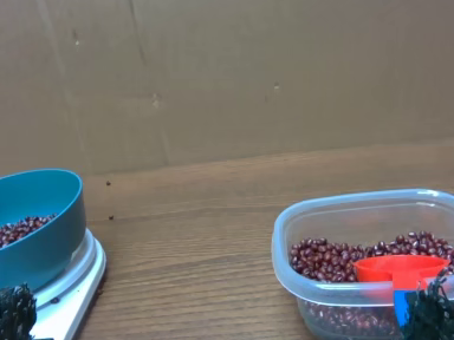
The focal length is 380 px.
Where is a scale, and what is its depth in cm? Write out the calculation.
Pixel: (65, 298)
Edges: (35, 296), (81, 319)
Apparent size = sqrt((81 - 35)^2 + (319 - 296)^2) = 51 px
Real size ≈ 4.7 cm
Distance from the camera = focal length * real size / apparent size = 380 * 4.7 / 51 = 35.0 cm
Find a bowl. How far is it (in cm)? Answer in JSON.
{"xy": [39, 193], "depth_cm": 43.5}
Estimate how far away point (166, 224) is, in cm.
48.3
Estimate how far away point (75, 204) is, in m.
0.348
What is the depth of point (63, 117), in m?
0.632
